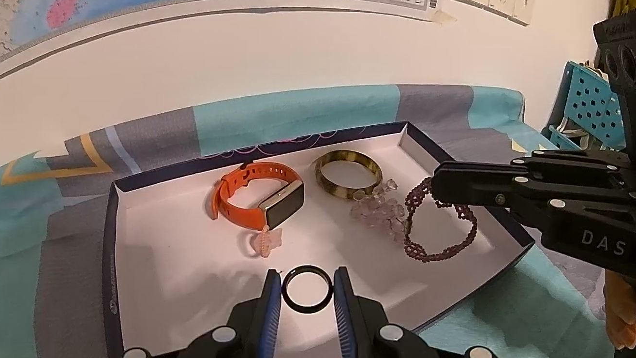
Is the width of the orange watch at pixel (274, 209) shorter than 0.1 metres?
yes
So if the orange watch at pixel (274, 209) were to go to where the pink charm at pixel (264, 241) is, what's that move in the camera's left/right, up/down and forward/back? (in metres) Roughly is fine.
left by 0.01, then down by 0.02, then back by 0.01
